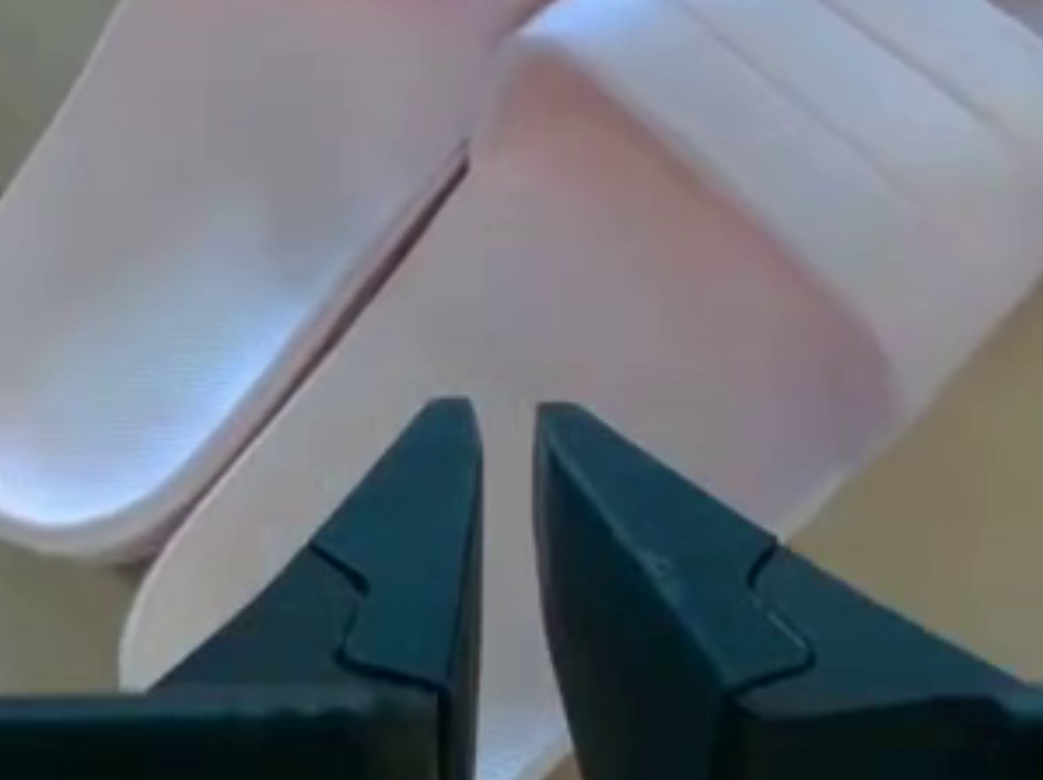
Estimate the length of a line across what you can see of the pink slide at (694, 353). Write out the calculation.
True size ~ 8.5 cm
Opposite edges: (474, 155), (838, 484)
Size in the image = sqrt((838 - 474)**2 + (484 - 155)**2) = 491 px
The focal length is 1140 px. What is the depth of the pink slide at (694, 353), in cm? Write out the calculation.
Depth = focal length * true size / size in the image = 1140 * 8.5 / 491 = 19.7 cm
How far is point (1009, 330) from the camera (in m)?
0.225
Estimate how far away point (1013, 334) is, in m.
0.225
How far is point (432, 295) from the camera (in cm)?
21.1
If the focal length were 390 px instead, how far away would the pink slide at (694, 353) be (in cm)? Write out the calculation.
Depth = focal length * true size / size in the image = 390 * 8.5 / 491 = 6.8 cm
